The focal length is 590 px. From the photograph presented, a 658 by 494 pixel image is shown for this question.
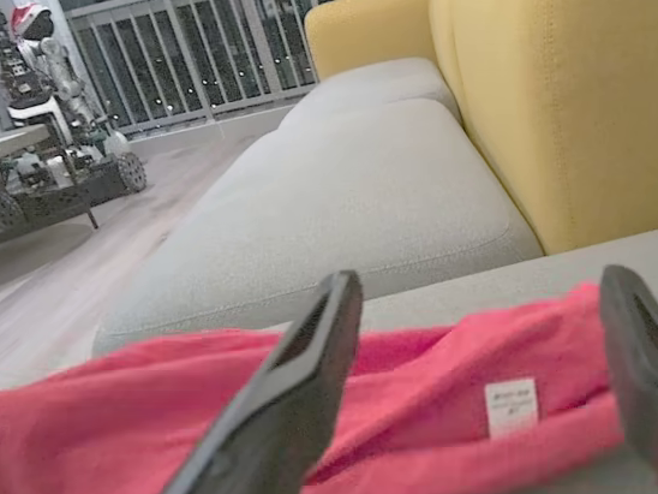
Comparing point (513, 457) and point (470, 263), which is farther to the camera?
point (470, 263)

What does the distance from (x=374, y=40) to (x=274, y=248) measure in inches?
91.56

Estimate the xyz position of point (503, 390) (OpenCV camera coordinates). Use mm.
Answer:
(87, 72, 288)

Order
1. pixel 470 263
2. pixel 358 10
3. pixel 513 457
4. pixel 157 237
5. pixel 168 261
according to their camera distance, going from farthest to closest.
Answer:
1. pixel 358 10
2. pixel 157 237
3. pixel 168 261
4. pixel 470 263
5. pixel 513 457

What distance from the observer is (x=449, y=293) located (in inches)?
20.09

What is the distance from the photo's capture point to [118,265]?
2228 millimetres

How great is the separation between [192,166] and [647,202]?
317.3 cm

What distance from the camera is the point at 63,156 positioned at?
3.059 m

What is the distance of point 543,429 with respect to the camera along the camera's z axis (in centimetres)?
26.8

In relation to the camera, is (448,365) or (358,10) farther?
(358,10)

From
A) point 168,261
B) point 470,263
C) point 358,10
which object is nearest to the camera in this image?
point 470,263

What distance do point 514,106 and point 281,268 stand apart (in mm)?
352

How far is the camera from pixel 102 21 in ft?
13.894

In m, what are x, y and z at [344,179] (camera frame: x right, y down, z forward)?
(0.026, -0.109, 0.981)

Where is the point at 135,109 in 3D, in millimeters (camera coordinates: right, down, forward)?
(-1290, -941, 4442)

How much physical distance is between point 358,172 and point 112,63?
3.800 metres

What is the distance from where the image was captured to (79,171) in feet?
10.487

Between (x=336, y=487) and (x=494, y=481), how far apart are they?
72 mm

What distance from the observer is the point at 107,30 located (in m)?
4.258

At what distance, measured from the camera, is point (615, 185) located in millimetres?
613

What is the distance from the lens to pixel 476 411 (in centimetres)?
28.8

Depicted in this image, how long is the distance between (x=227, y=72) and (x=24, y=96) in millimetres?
1492

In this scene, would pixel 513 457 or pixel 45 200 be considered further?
pixel 45 200
